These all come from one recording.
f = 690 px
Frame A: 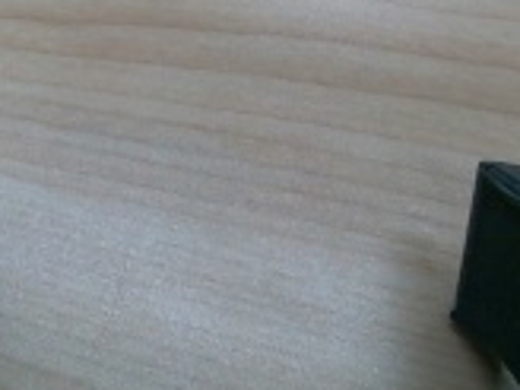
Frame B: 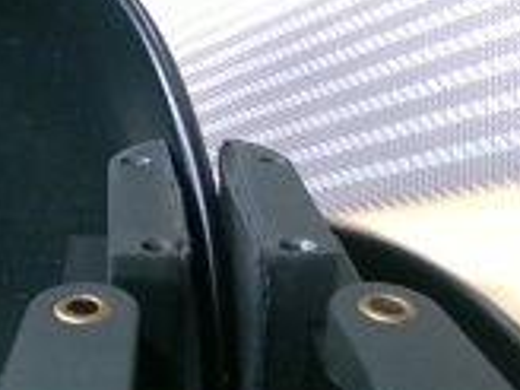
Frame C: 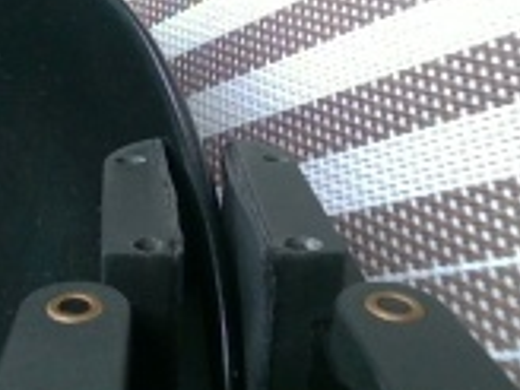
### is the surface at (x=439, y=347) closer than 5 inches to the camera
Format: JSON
{"answer": true}

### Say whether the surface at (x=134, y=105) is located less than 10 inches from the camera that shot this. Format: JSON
{"answer": true}

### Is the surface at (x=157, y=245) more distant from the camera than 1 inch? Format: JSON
{"answer": true}

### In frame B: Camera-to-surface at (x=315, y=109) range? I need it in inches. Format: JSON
{"answer_in": 9.9}

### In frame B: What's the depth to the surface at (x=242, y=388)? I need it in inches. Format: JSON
{"answer_in": 3.3}

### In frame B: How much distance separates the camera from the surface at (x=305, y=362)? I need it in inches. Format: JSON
{"answer_in": 3.1}

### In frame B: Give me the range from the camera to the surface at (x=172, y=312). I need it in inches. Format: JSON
{"answer_in": 3.0}

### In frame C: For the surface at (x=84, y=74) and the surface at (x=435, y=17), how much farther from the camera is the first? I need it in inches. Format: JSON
{"answer_in": 1.0}

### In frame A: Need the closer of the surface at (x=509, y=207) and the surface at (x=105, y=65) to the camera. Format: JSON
{"answer": "surface at (x=509, y=207)"}

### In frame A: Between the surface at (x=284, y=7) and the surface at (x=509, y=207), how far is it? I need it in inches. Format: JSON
{"answer_in": 2.5}

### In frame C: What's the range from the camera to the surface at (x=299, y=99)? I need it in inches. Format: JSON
{"answer_in": 5.3}

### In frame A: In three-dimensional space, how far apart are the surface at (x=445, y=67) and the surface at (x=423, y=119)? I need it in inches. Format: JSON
{"answer_in": 0.5}

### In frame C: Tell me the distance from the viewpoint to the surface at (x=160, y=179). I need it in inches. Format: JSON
{"answer_in": 3.6}

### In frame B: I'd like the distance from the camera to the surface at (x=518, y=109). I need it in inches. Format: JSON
{"answer_in": 7.8}

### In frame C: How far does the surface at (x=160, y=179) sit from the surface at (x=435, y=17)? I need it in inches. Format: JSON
{"answer_in": 2.3}

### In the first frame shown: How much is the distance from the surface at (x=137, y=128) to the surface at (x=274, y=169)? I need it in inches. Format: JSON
{"answer_in": 0.9}

